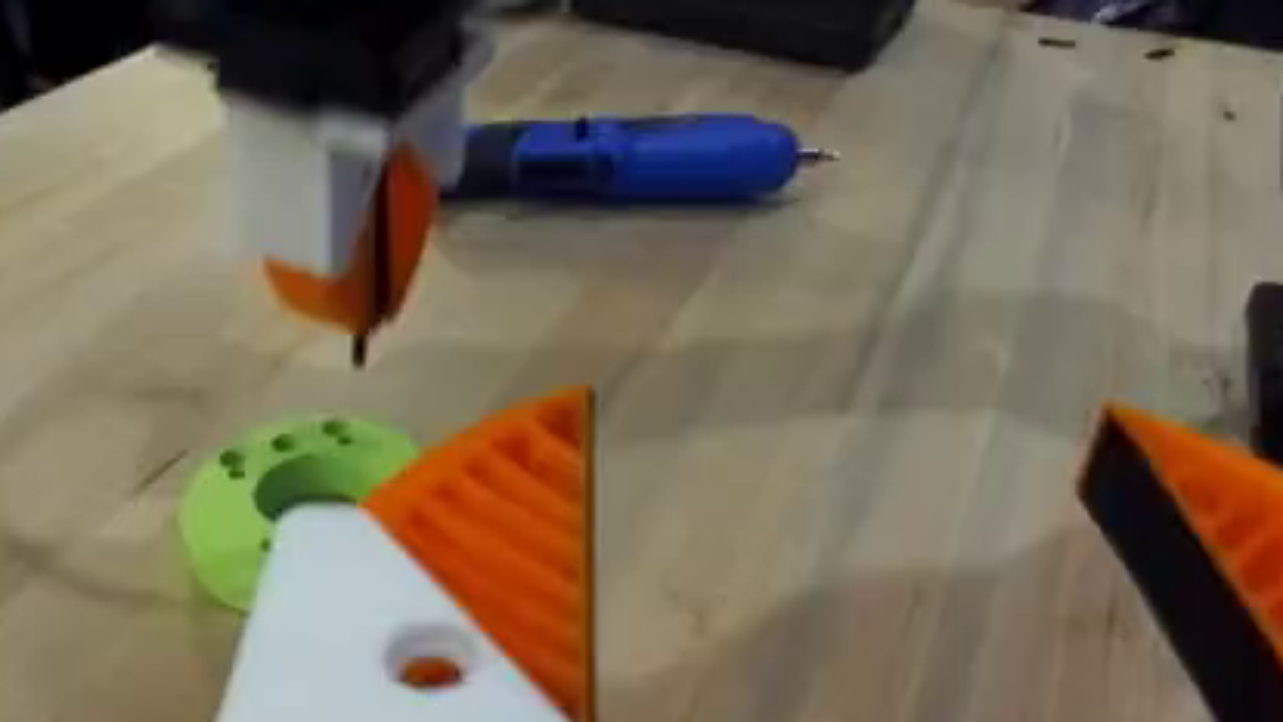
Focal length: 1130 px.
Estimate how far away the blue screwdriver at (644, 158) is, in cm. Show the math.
Real span ≈ 4.4 cm
Edges: (644, 119), (644, 202)
Span in the image = 202 - 119 = 83 px
Depth = focal length × real span / span in the image = 1130 × 4.4 / 83 = 59.9 cm
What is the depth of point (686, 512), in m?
0.420
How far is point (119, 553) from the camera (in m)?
0.396
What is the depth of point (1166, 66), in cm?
81.2
